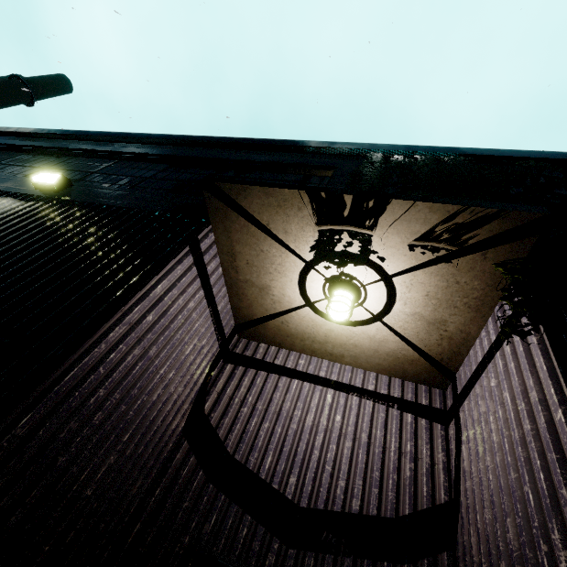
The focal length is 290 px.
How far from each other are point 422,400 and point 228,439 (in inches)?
96.5

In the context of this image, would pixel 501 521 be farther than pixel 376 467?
No

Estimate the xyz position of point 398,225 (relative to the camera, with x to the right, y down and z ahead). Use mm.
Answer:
(1027, -513, 2603)

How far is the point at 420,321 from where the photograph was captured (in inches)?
126

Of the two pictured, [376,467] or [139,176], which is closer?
[376,467]

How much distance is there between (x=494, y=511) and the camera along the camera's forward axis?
214cm

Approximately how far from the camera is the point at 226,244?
11.3 feet

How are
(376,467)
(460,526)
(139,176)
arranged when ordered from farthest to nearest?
(139,176), (376,467), (460,526)

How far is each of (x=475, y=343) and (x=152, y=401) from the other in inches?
134

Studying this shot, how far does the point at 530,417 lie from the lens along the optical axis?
1928mm

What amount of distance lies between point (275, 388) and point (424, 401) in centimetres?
191

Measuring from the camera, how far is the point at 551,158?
13.2ft

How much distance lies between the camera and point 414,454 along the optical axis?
10.6 feet

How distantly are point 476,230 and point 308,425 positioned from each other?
2.76 meters

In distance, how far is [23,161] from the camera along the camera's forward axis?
6.10 metres

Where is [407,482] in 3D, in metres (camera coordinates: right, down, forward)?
(1.29, 2.07, 3.04)

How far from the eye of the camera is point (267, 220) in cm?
304

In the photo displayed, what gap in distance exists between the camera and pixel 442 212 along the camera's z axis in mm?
2408

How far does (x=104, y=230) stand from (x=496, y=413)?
425 cm

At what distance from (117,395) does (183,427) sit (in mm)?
1380

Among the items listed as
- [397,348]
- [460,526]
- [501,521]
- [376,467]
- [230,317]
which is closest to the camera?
[501,521]

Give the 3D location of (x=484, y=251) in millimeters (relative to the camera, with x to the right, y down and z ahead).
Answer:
(1711, -273, 2491)
